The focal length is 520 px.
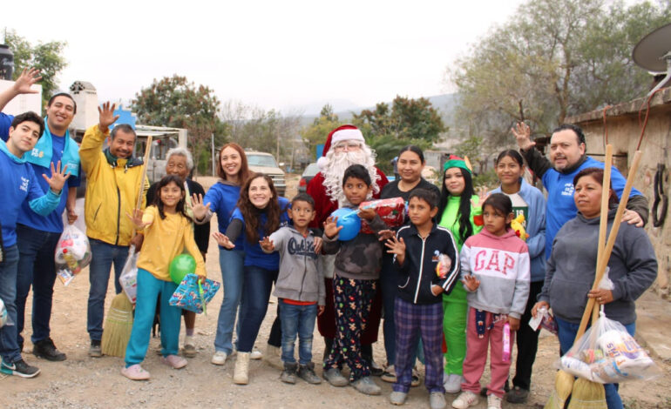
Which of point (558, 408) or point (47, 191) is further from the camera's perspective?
point (47, 191)

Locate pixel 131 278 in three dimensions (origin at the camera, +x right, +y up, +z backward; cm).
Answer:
(-160, -58, -411)

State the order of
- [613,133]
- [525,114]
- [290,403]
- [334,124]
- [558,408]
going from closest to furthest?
[558,408] → [290,403] → [613,133] → [525,114] → [334,124]

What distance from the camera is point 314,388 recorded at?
3971 mm

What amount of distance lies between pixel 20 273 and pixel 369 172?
2759 mm

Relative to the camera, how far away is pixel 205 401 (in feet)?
12.0

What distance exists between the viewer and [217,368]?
4.29 m

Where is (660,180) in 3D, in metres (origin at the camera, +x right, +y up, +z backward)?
(3.91, 0.29, -6.29)

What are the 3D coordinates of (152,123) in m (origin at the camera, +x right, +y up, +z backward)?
(-10.57, 4.69, -30.16)

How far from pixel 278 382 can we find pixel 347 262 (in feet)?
3.59

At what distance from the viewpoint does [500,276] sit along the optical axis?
11.8 feet

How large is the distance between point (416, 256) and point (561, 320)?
101 cm

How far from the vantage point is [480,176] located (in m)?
17.8

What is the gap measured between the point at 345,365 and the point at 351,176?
1.66 meters

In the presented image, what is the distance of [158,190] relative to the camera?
4.18 m

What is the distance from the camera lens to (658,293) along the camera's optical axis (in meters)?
6.40

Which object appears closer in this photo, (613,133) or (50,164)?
(50,164)

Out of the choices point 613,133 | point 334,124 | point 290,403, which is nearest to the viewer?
point 290,403

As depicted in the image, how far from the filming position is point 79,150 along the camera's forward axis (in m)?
4.17

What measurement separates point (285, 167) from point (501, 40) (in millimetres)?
17689

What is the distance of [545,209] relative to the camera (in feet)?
12.8

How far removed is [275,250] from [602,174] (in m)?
2.26

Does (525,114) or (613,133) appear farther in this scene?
(525,114)
